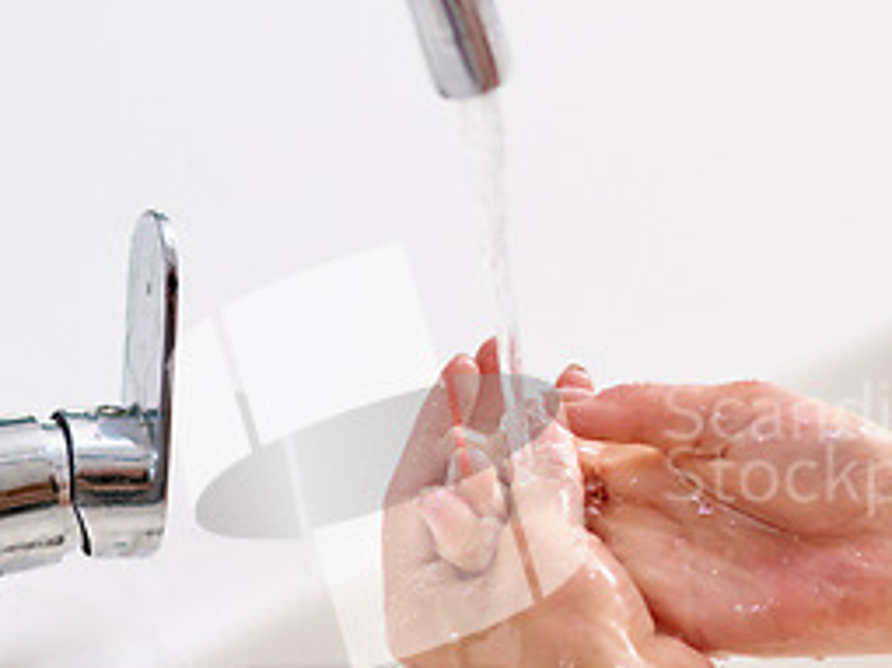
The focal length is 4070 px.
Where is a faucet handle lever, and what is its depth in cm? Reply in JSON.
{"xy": [141, 417], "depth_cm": 107.6}
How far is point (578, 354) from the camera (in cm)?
126.0
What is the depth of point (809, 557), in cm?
119.5
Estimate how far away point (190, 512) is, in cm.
117.9
